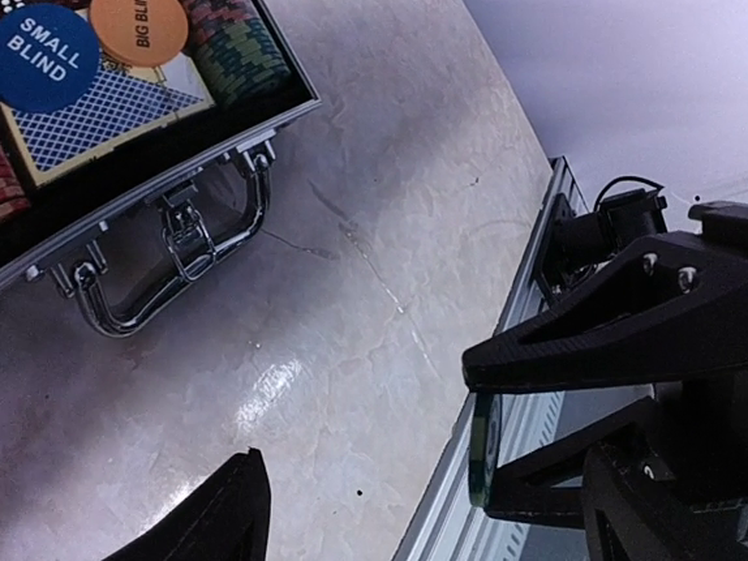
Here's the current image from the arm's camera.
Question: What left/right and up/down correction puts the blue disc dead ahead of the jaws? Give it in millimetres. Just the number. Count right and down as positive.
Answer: (-136, -103)

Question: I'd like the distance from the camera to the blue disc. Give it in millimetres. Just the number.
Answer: 118

